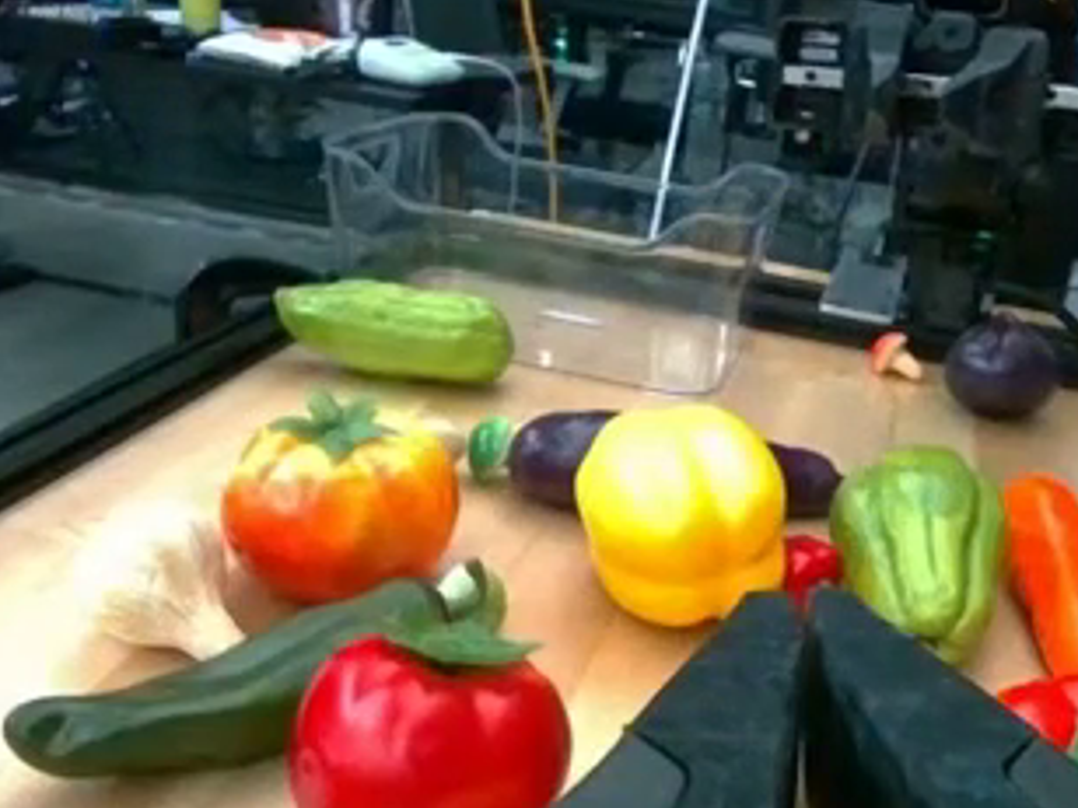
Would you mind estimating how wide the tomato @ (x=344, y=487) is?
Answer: ~7.5 centimetres
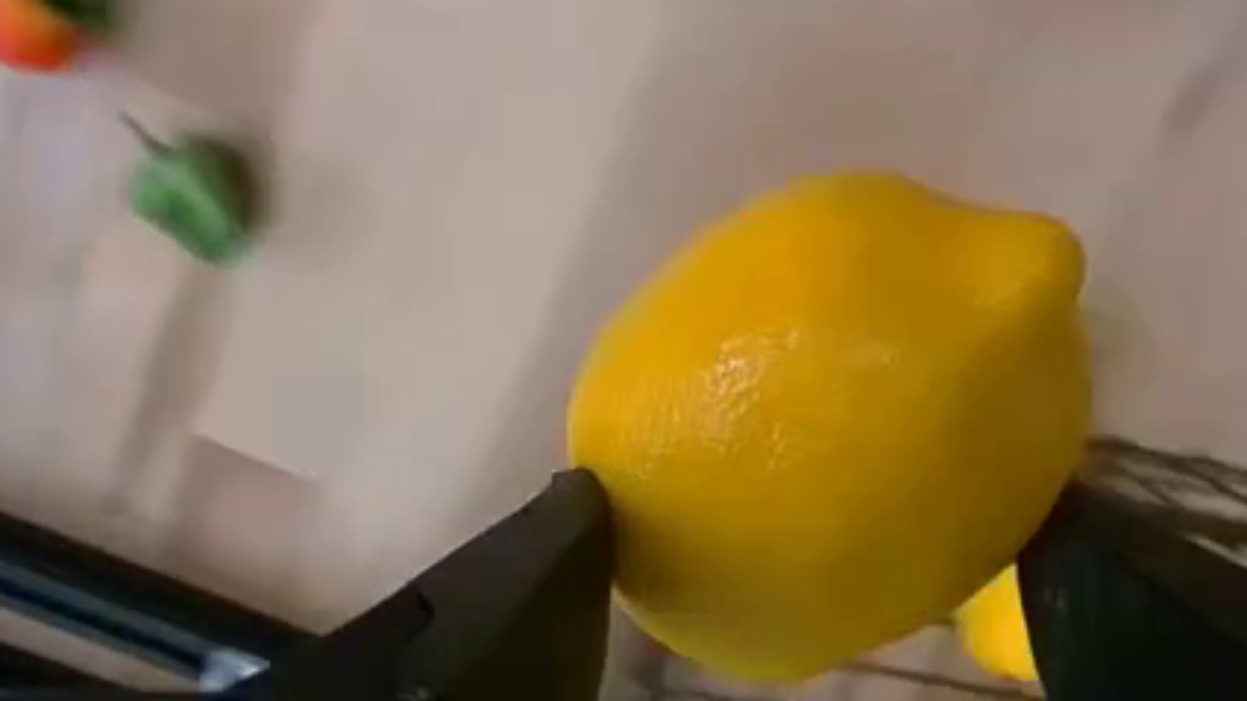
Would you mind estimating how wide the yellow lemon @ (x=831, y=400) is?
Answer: ~4.8 centimetres
